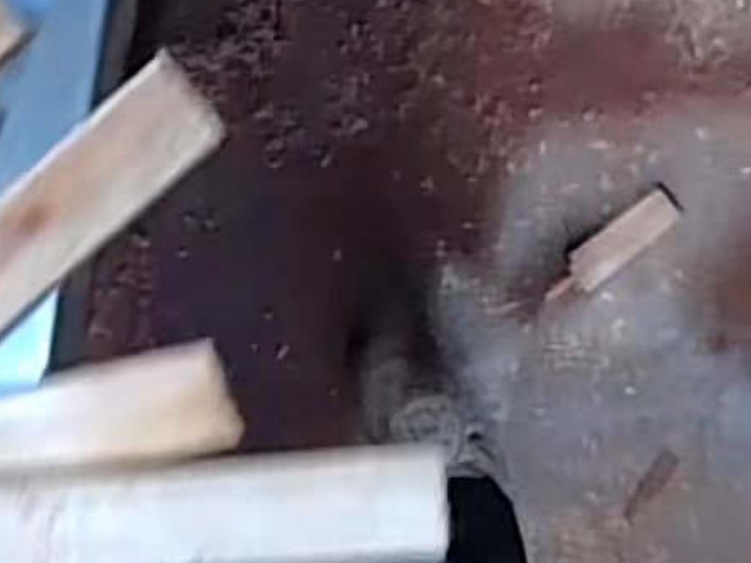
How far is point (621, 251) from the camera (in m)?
1.161
